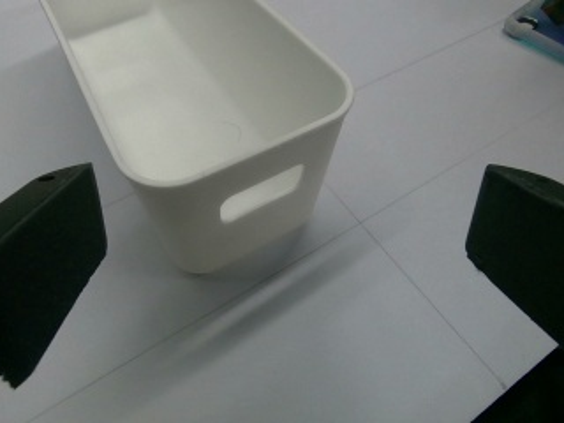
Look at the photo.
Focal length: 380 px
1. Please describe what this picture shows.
An empty white plastic bin with a slot in its end rests on a pale surface between two dark gripper fingers, with part of a bluish object visible in the upper right corner.
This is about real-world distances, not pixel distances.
2. Measure how far point (540, 355) and point (369, 230) are from each other. Answer in a sentence.
I get 10 centimetres.
3. How far does the camera sit from the bin seen at (222, 133)? Tell me briefly.
Estimated at 26 centimetres.
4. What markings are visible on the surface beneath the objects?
Thin, straight intersecting lines
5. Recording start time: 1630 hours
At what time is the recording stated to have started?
The recording is stated to have started at 1630 hours.
6. what is distance between point (219, 400) and the bin seen at (222, 133)
Tell me briefly.
Approximately 17 centimetres.
7. Roughly how much farther back than point (219, 400) is point (256, 97)? Tell me briefly.
Estimated 7 centimetres.
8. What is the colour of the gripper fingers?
Black or very dark green
